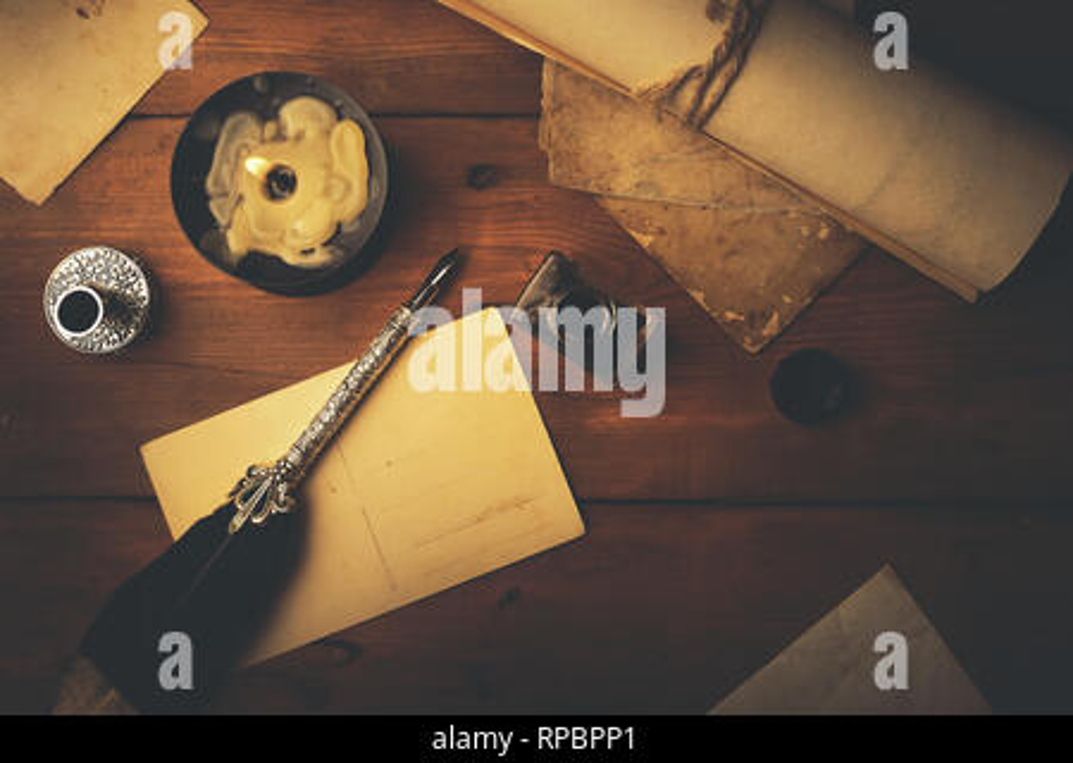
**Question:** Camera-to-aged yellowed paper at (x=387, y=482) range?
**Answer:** Its depth is about 31.1 centimeters.

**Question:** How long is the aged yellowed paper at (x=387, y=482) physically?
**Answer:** I make the aged yellowed paper at (x=387, y=482) about 14.1 centimeters.

